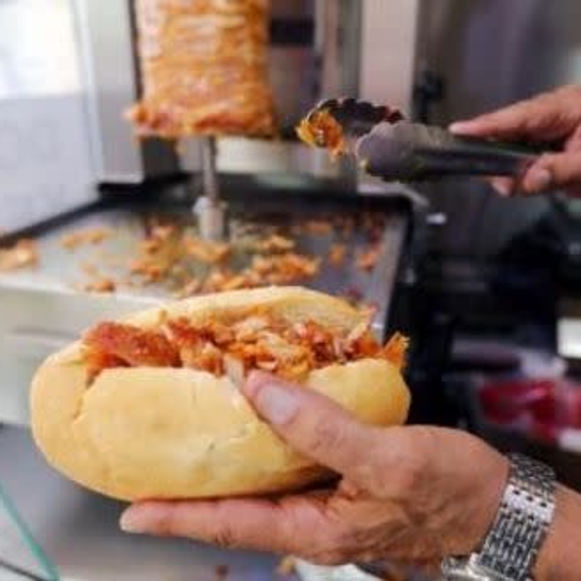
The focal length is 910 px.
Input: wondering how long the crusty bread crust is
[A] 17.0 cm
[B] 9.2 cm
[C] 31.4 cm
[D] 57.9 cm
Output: [A]
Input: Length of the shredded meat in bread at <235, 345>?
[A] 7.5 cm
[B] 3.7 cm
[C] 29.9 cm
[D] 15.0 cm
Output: [D]
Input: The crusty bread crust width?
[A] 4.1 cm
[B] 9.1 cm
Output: [B]
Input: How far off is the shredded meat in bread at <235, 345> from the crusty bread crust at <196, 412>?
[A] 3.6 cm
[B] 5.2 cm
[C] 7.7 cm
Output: [A]
